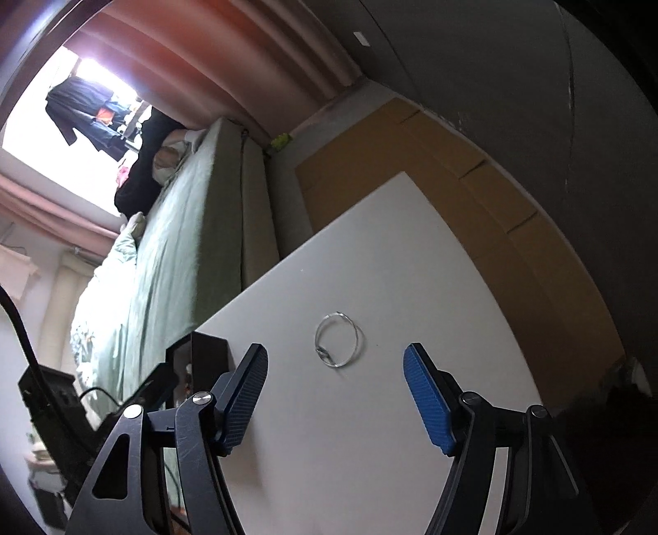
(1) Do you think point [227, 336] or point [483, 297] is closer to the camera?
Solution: point [483, 297]
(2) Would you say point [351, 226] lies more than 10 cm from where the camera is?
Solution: yes
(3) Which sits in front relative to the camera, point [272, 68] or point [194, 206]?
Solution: point [194, 206]
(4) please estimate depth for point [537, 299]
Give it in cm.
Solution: 44.7 cm
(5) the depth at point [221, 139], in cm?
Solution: 97.9 cm
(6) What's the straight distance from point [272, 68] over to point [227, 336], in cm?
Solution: 139.5 cm
